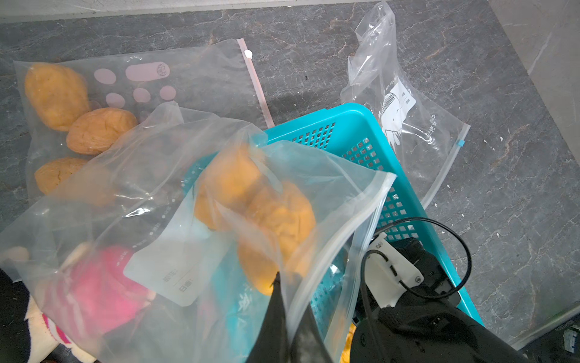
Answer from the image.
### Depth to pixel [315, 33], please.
approx. 44.1 centimeters

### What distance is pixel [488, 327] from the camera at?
approx. 35.2 centimeters

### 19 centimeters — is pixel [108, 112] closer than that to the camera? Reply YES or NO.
NO

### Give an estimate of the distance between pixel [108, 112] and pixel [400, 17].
approx. 63.3 centimeters

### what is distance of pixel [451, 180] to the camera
approx. 40.9 centimeters

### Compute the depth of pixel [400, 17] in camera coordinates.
approx. 49.7 centimeters

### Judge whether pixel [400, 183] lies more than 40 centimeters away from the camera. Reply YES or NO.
NO

